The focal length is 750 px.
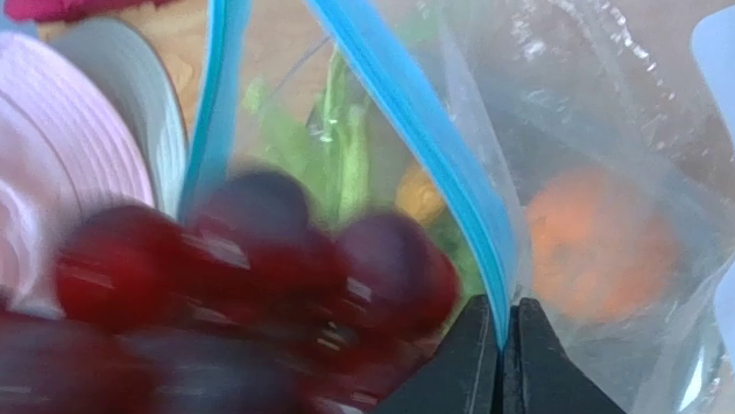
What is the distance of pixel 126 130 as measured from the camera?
0.62 m

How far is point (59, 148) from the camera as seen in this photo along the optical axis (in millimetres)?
610

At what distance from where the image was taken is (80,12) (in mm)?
705

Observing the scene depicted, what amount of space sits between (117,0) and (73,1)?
5.3 cm

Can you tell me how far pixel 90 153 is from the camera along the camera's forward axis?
2.026 ft

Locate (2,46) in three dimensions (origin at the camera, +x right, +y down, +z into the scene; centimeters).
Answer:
(-27.9, -12.5, 64.4)

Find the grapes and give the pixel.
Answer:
(211, 304)

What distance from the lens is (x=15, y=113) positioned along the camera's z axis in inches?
24.03

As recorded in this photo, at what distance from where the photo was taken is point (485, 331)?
0.12m

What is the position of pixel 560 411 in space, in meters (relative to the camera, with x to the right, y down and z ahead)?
(0.023, 0.024, 0.086)

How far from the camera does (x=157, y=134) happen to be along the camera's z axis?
0.64m

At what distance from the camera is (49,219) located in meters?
0.60
